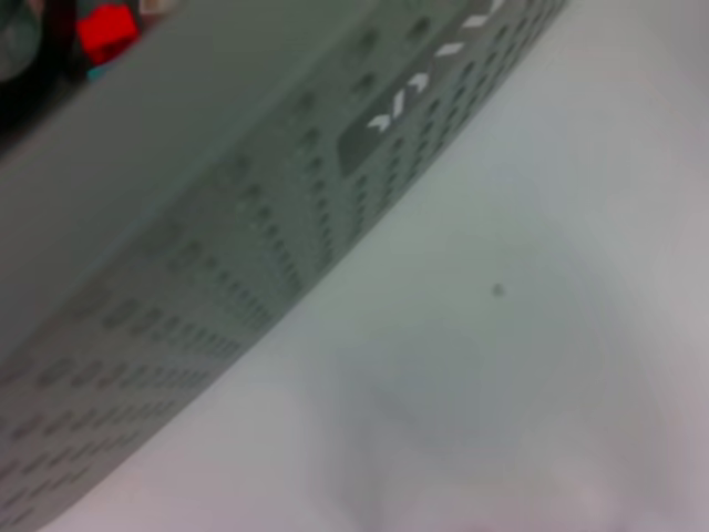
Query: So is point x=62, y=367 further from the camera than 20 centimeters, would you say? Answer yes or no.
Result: No.
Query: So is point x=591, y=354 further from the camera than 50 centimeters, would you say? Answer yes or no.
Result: No.
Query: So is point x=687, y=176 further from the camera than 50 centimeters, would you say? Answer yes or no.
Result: No.
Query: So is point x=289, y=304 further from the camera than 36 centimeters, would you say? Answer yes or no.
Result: No.
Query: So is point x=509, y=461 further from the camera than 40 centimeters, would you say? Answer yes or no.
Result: No.
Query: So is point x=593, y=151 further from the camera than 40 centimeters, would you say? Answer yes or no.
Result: No.
